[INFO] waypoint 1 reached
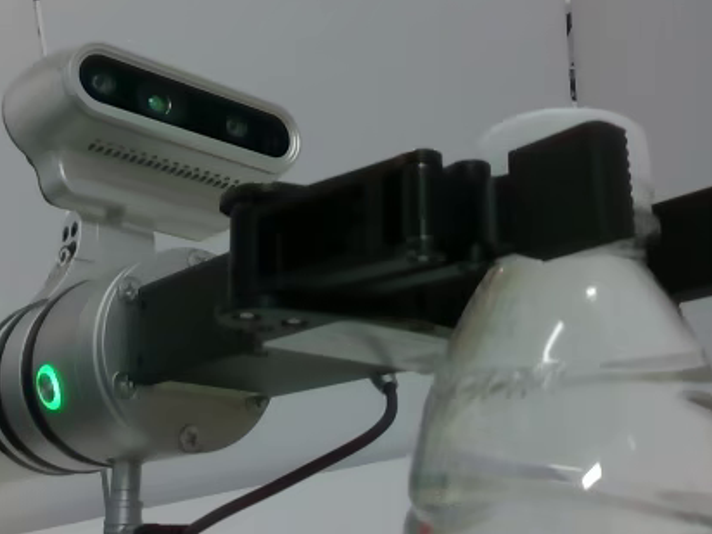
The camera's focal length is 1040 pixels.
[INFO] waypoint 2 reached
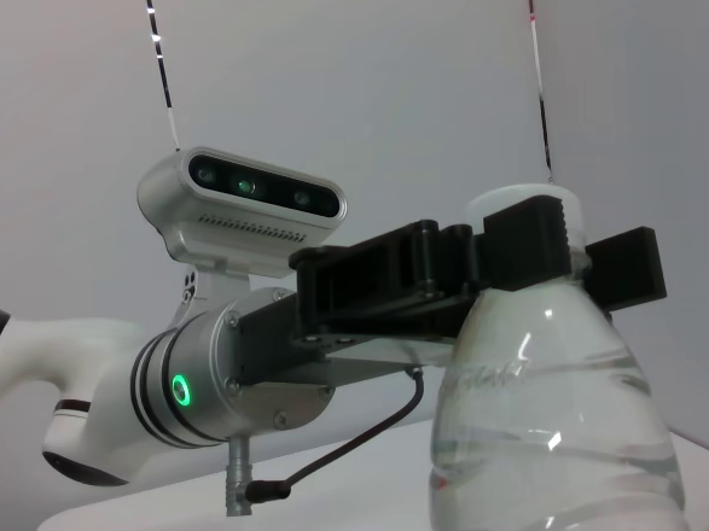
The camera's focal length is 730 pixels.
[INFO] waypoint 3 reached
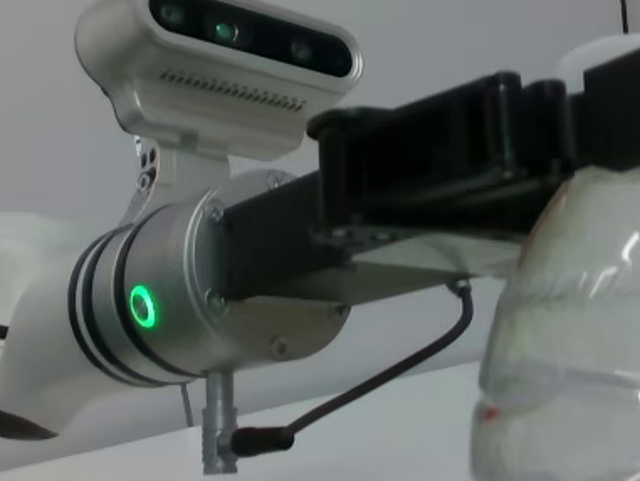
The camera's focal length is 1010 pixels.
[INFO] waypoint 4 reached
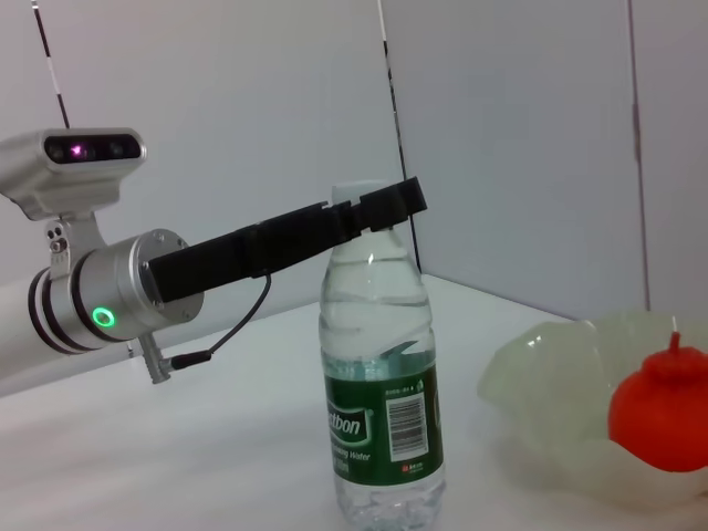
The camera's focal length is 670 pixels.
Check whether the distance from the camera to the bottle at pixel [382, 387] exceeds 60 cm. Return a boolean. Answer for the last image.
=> False
